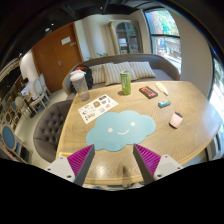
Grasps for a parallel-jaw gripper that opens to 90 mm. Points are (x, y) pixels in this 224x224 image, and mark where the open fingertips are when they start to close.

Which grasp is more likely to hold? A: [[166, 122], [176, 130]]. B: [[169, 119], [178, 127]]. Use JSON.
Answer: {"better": "B", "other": "slips"}

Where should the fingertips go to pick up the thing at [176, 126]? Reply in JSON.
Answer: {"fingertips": [[170, 116], [181, 124]]}

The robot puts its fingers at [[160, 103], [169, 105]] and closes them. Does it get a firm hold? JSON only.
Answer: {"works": false, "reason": "finger_hits_object"}

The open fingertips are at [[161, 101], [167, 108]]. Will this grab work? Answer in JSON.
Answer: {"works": true}

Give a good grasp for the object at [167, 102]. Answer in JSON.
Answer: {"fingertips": [[160, 101], [167, 108]]}

